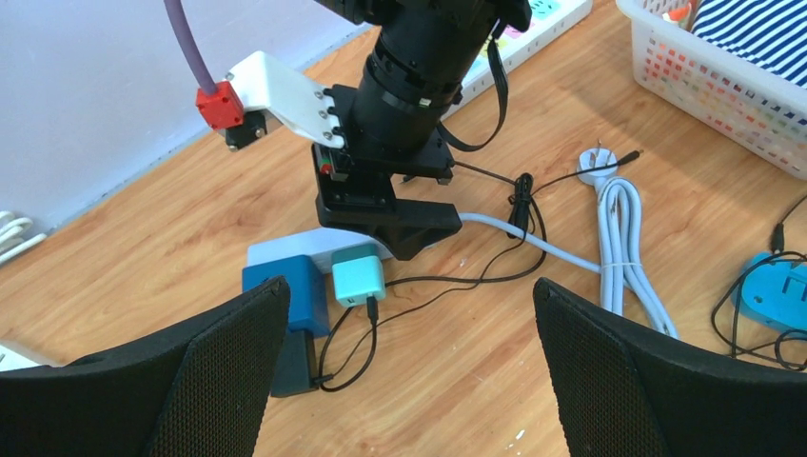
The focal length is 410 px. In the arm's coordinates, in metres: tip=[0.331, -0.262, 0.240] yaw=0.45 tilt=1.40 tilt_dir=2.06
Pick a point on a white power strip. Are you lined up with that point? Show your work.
White power strip: pixel (522, 42)
Spot straight below the gripper: (461, 388)
Offset right in the image ≈ 0.088 m
Offset up in the image ≈ 0.364 m
Image right, in the arm's axes = (cos(yaw), sin(yaw)) = (cos(0.45), sin(0.45)) = (0.900, 0.435)
Image up, in the arm's axes = (-sin(yaw), cos(yaw)) = (-0.435, 0.900)
Move = offset right × image right + offset up × image up = 0.088 × (0.900, 0.435) + 0.364 × (-0.435, 0.900) = (-0.079, 0.366) m
Target = tip + move = (0.331, -0.262) + (-0.079, 0.366) = (0.252, 0.104) m
Distance to move = √((-0.079)² + 0.366²) = 0.374 m
Lined up (within 0.02 m)? 0.374 ≥ 0.02, so no
